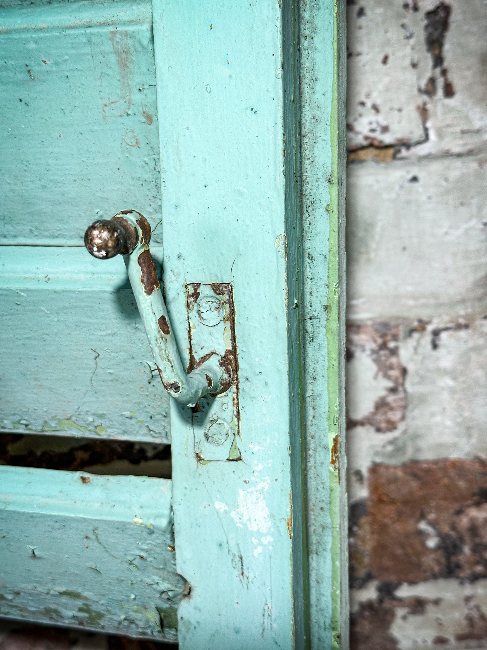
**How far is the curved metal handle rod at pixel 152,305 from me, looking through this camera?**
34.3 centimeters

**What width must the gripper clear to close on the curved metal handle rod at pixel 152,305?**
1.3 centimeters

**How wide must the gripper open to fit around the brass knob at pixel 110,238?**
1.9 centimeters

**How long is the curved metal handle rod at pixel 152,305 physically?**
11.0 centimeters

